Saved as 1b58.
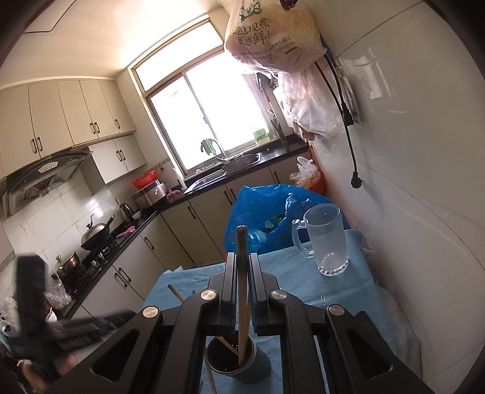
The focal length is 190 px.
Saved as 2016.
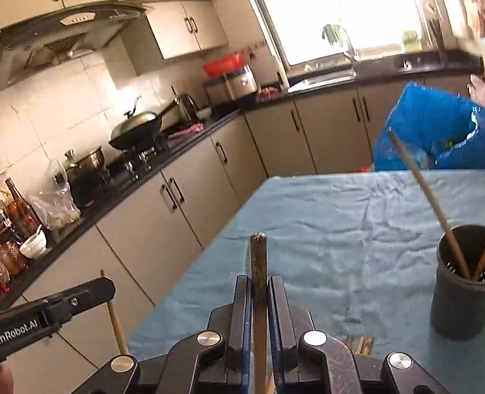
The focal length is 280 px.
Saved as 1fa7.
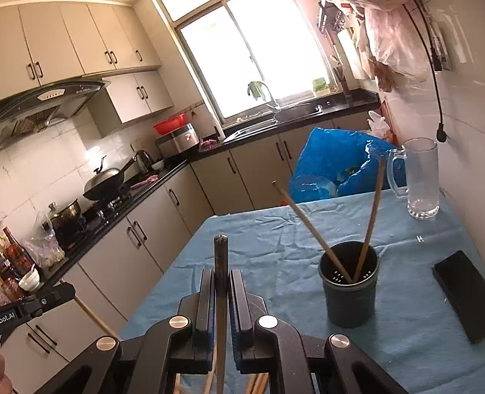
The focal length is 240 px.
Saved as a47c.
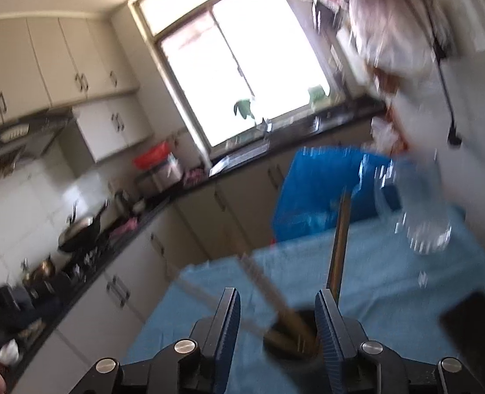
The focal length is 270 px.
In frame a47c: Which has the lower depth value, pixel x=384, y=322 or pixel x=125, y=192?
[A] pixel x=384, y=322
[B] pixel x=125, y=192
[A] pixel x=384, y=322

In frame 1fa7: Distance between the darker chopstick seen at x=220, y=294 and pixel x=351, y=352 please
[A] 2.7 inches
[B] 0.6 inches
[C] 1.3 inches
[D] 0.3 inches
[A] 2.7 inches

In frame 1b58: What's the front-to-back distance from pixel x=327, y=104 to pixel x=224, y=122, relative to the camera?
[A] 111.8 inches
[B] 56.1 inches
[B] 56.1 inches

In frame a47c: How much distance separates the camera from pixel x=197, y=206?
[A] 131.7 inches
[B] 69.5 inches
[B] 69.5 inches

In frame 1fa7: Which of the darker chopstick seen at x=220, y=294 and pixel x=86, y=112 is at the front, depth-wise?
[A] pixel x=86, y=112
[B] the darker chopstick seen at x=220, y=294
[B] the darker chopstick seen at x=220, y=294

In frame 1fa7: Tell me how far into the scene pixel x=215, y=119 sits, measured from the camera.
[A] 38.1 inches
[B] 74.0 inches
[B] 74.0 inches

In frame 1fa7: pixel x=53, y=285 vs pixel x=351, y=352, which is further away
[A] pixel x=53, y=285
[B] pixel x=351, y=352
[A] pixel x=53, y=285

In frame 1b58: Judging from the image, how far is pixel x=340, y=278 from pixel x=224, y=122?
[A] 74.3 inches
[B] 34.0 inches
[A] 74.3 inches

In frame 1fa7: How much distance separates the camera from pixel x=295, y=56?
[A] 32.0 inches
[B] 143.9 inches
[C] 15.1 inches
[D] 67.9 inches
[D] 67.9 inches

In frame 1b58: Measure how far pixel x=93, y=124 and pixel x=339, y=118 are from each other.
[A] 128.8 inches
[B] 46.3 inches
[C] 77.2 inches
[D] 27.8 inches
[C] 77.2 inches

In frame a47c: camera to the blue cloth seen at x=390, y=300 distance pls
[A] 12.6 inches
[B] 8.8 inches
[A] 12.6 inches

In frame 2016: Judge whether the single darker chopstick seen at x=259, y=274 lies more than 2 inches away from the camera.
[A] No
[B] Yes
[B] Yes

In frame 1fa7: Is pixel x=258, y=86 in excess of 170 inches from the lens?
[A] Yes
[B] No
[B] No

